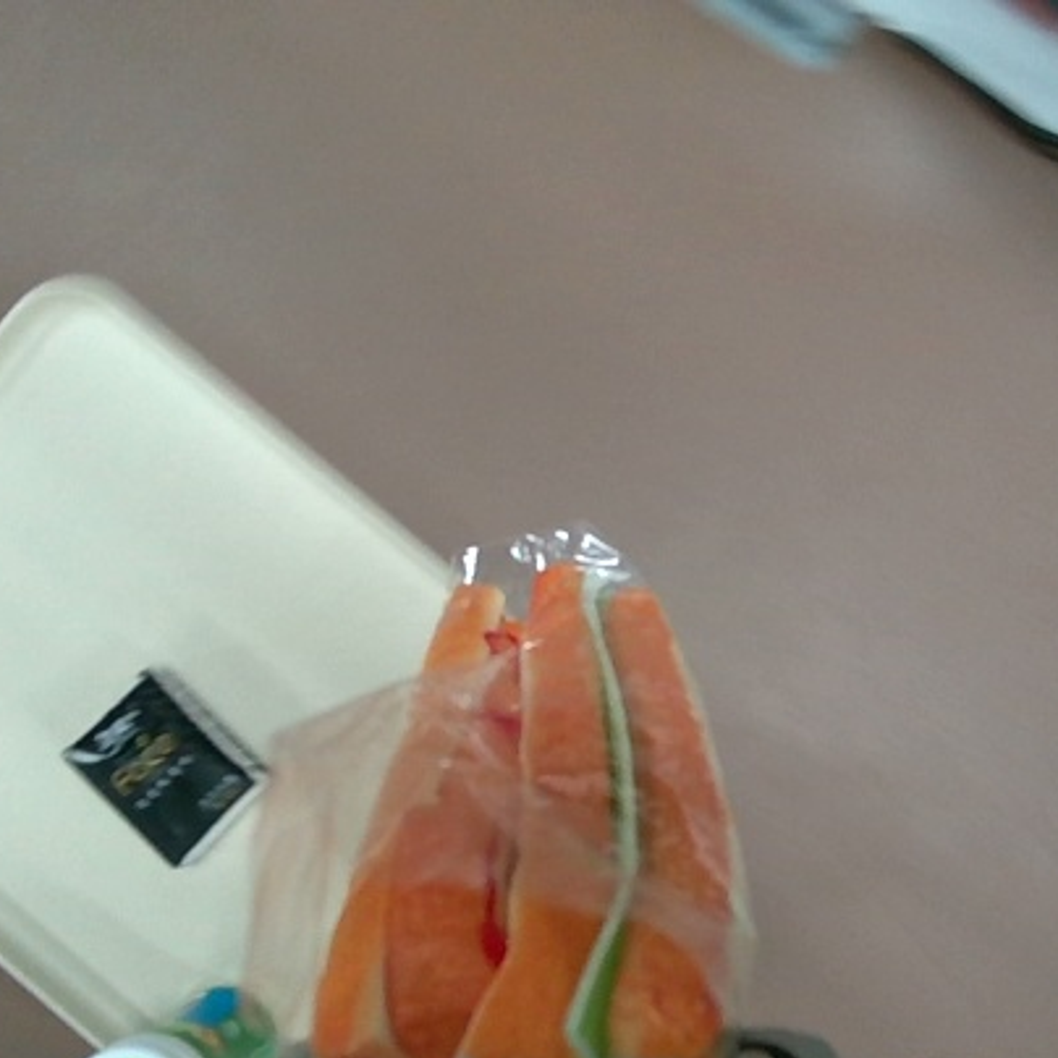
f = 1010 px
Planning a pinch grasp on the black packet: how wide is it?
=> roughly 7.3 cm
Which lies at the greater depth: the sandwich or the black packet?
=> My answer is the black packet.
